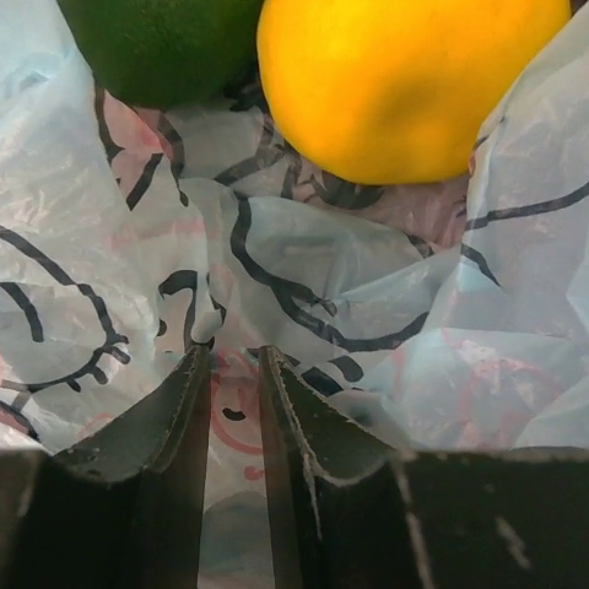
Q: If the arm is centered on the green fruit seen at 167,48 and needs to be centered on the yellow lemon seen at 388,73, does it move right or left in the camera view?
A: right
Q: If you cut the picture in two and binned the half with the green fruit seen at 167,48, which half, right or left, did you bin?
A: left
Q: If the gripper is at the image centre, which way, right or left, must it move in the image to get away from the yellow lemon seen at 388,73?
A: left
